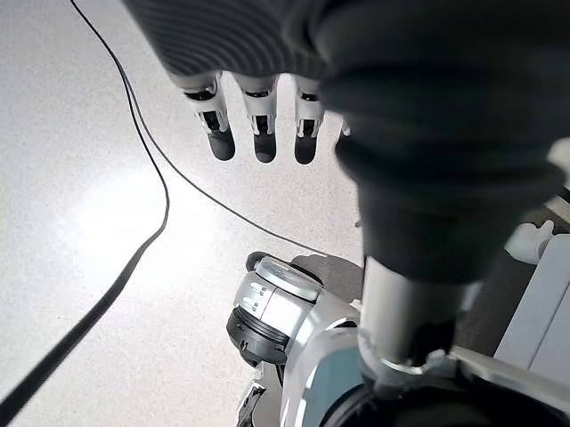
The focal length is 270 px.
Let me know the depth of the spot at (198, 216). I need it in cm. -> 62.4 cm
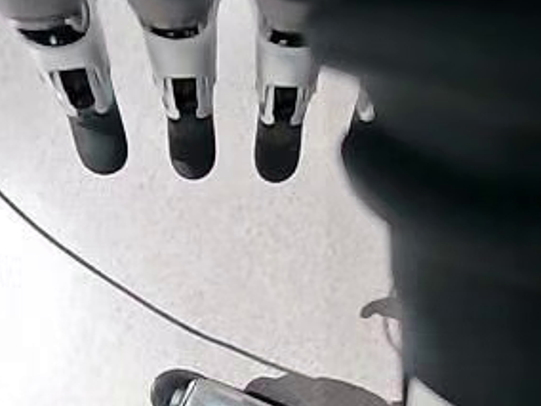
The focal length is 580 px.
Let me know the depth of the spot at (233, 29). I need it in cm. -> 73.1 cm
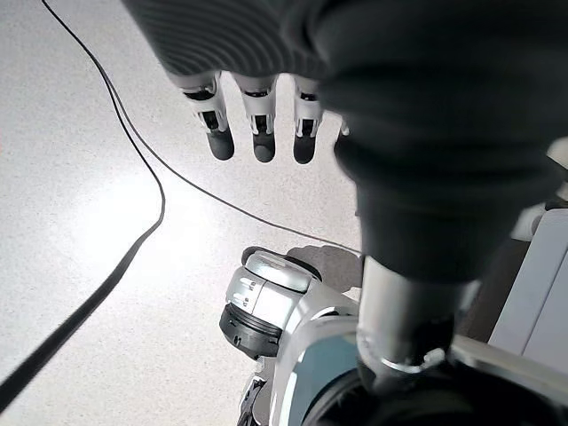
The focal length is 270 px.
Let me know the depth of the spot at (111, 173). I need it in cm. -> 60.6 cm
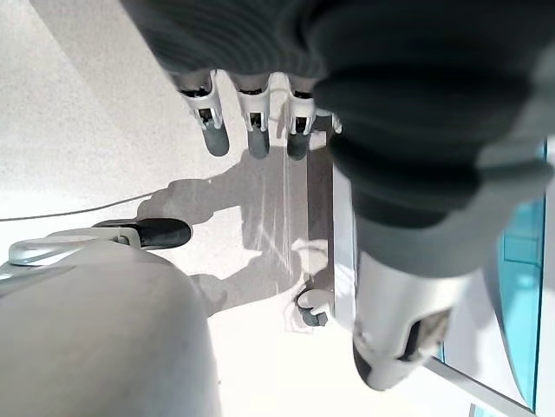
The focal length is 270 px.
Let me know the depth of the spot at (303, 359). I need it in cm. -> 78.0 cm
